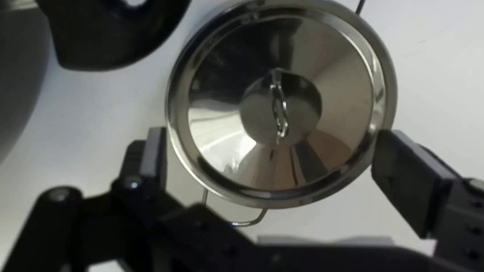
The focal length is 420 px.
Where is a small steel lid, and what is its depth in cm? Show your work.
Position in the image: (280, 96)
Edge pixels: (183, 164), (378, 37)
Size in the image = √((378 - 183)² + (164 - 37)²) = 233 px
Actual size ≈ 9.9 cm
Depth = focal length × actual size / size in the image = 420 × 9.9 / 233 = 17.8 cm
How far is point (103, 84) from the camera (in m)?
0.251
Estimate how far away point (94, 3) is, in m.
0.133
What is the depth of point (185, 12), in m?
0.134
